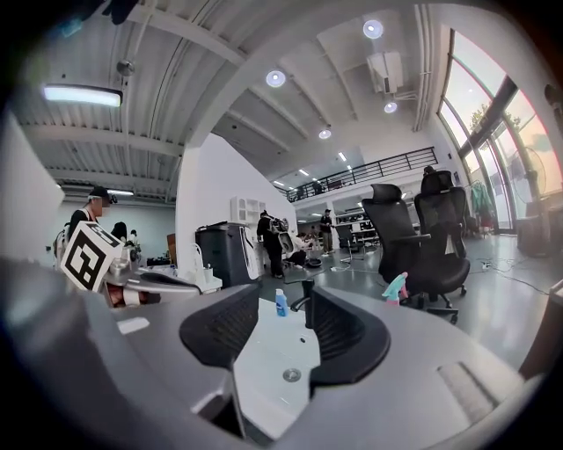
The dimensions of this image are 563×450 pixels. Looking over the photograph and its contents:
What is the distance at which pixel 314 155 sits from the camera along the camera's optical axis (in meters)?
6.445

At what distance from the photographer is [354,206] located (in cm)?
658.5

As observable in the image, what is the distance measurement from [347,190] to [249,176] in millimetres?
4107

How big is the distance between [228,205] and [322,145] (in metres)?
5.742

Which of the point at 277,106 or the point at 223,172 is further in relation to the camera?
the point at 277,106

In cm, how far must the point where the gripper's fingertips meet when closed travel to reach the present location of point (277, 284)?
240.8

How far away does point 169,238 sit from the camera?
2.091m

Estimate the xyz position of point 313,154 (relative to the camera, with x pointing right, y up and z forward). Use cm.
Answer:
(157.4, 357.9, 644.6)

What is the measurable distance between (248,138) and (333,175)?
4538 millimetres

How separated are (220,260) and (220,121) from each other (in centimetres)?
593.3

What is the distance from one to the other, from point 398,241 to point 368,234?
17.868 feet

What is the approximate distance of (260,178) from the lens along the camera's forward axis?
4032 mm

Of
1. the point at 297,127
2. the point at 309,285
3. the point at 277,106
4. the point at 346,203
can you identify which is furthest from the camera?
the point at 346,203

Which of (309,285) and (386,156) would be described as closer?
(309,285)

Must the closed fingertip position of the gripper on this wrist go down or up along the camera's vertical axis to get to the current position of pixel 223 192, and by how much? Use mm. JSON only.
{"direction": "up", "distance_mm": 766}

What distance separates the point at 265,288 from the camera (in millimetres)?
2089

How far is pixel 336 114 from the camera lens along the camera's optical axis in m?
4.756

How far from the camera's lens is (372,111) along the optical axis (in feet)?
13.340

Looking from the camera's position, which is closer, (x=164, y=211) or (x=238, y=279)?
(x=238, y=279)

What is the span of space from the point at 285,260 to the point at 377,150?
19.387ft

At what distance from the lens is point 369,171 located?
193.40 inches

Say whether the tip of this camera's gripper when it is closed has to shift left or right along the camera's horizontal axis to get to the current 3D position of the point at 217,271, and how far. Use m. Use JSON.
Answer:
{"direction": "left", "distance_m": 0.790}

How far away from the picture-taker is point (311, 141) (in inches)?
248.17

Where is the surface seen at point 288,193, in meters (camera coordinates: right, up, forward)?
(0.266, 1.681, 7.688)

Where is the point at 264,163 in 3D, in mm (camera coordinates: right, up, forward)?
(-1152, 3515, 7561)

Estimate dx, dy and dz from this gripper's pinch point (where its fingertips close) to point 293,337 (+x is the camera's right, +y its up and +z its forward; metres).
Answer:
(0.038, -0.314, 0.237)

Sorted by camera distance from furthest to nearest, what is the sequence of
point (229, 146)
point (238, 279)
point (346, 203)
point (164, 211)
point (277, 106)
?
point (346, 203) > point (277, 106) > point (164, 211) > point (229, 146) > point (238, 279)
